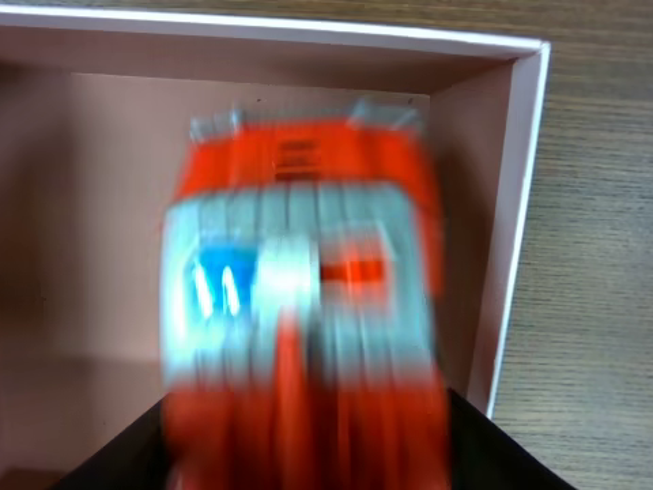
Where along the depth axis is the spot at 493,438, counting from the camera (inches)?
3 in
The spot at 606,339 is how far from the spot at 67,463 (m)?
0.26 m
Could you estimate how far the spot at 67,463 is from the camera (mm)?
213 mm
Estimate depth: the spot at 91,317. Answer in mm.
196 mm
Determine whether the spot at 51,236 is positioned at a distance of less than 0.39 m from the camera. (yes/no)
yes
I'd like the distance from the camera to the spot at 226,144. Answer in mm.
97 mm
